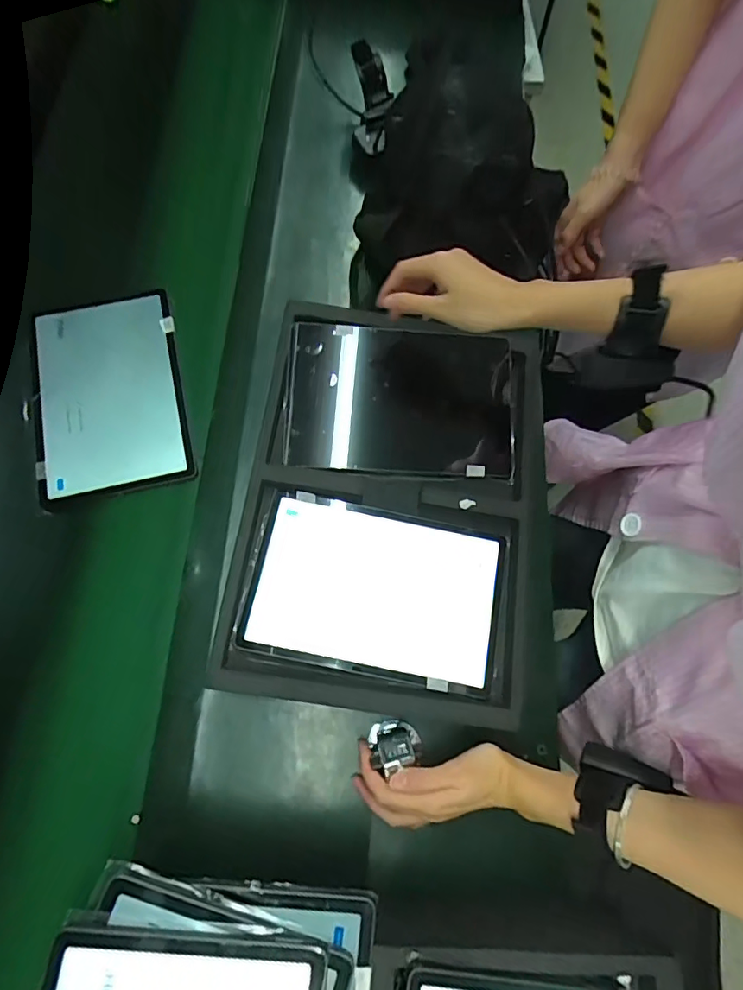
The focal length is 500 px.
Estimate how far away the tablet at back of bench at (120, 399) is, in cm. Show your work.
Edges: (91, 304), (127, 492)
True span: about 22.8 cm
Apparent span = sqrt((127 - 91)^2 + (492 - 304)^2) = 191 px
Distance from the camera = focal length * true span / apparent span = 500 * 22.8 / 191 = 59.7 cm
